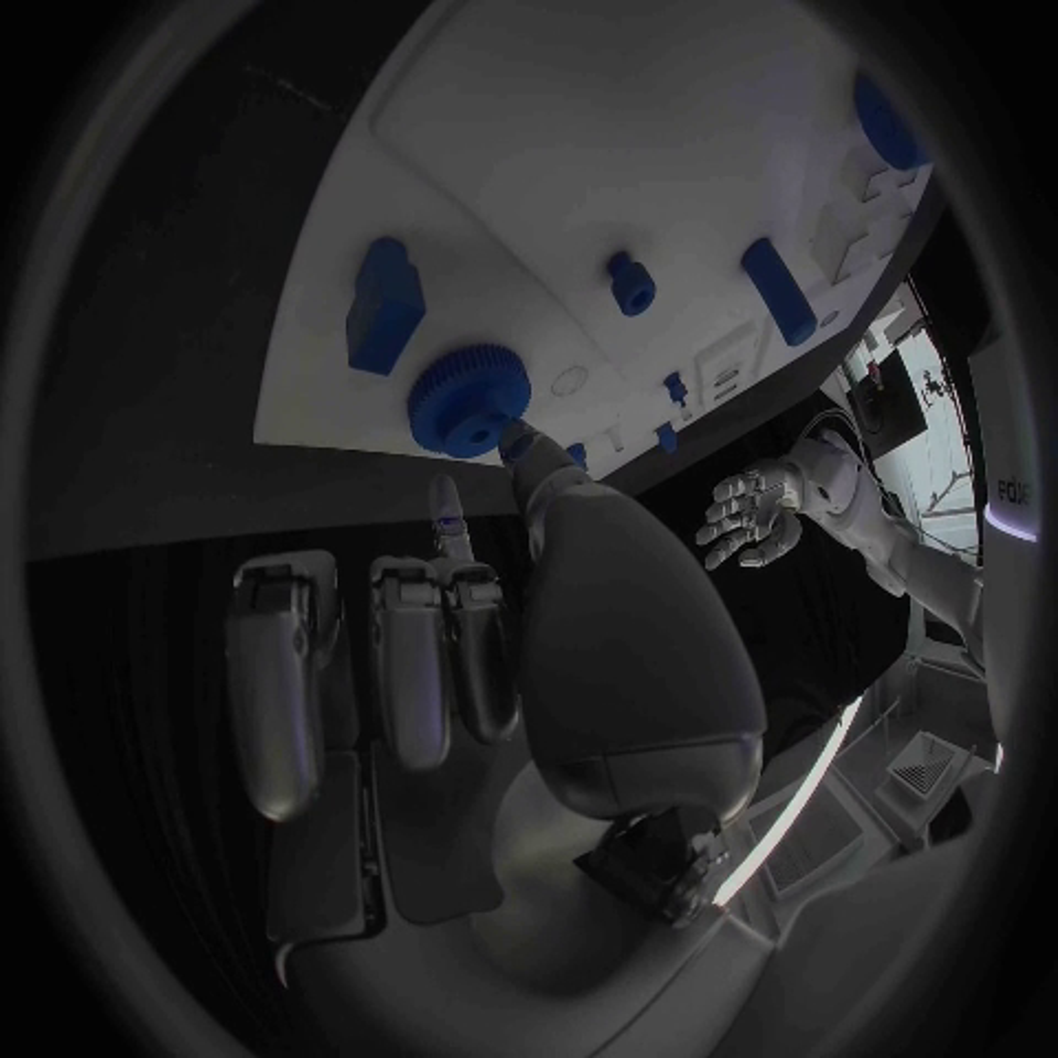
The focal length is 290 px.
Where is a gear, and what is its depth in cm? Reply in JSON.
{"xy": [466, 397], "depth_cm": 12.1}
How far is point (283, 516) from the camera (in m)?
0.168
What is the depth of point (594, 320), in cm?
10.6
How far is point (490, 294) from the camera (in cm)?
9.5
